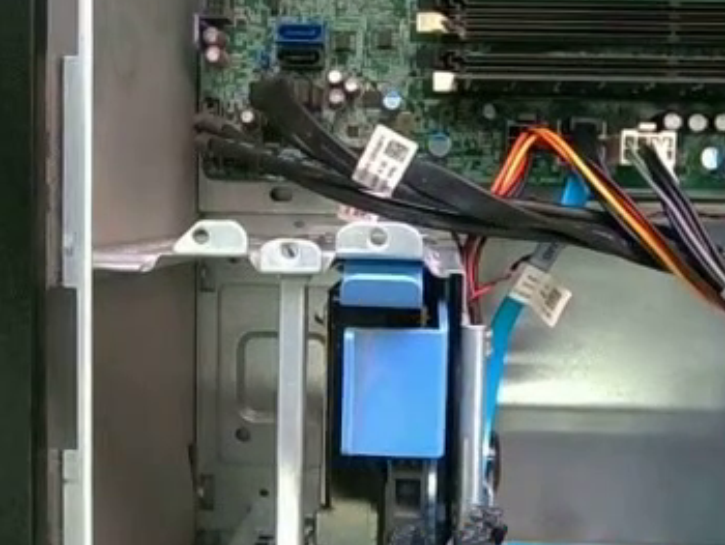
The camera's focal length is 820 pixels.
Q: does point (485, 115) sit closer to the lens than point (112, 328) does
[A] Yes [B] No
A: B
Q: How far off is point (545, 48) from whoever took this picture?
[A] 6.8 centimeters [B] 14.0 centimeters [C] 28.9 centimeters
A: C
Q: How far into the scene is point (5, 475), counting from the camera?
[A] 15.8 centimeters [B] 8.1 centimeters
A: A
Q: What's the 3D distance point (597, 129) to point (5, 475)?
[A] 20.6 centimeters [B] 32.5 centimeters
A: A
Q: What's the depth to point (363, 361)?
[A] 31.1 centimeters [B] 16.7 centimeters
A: B
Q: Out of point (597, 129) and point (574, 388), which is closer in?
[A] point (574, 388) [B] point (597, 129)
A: B
